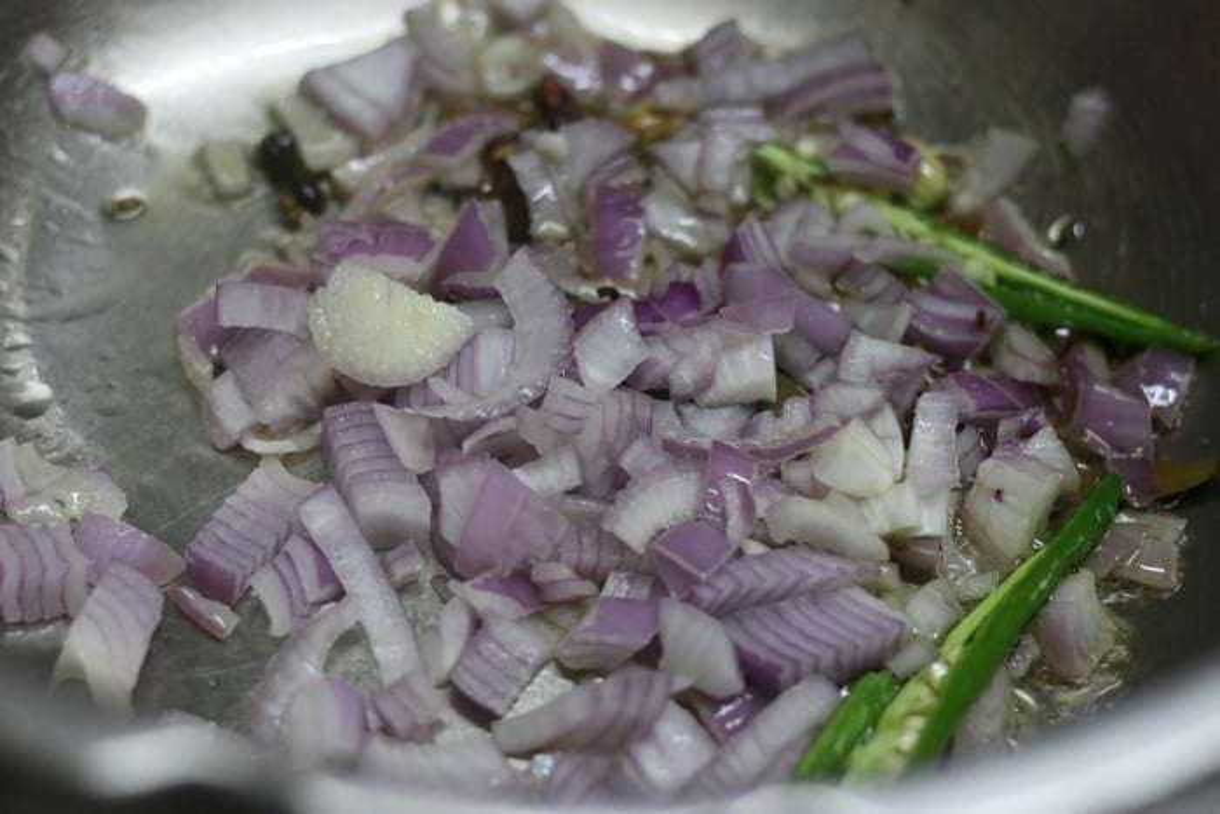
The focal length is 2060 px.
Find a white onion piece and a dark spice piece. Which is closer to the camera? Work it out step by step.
White onion piece: at (363, 583), depth ≈ 24.3 cm
Dark spice piece: at (506, 189), depth ≈ 28.2 cm
Compare the depths: 24.3 < 28.2
Closer: white onion piece
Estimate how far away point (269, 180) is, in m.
0.28
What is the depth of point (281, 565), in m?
0.24
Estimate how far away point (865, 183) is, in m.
0.29
